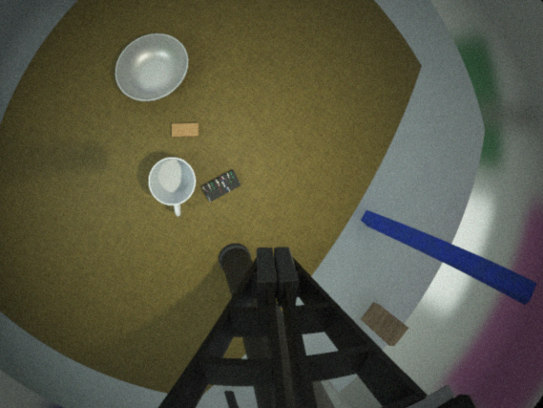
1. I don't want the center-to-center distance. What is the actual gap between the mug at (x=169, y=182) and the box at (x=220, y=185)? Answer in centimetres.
2.7 centimetres.
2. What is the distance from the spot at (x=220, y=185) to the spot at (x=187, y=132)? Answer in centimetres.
15.1 centimetres.
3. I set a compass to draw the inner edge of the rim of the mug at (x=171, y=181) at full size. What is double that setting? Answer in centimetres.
9.2 centimetres.
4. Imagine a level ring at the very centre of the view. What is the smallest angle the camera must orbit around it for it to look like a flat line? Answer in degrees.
64°.
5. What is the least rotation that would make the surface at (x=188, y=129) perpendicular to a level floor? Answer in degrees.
90°.
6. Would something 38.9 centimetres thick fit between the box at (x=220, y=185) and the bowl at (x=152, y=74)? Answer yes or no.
No.
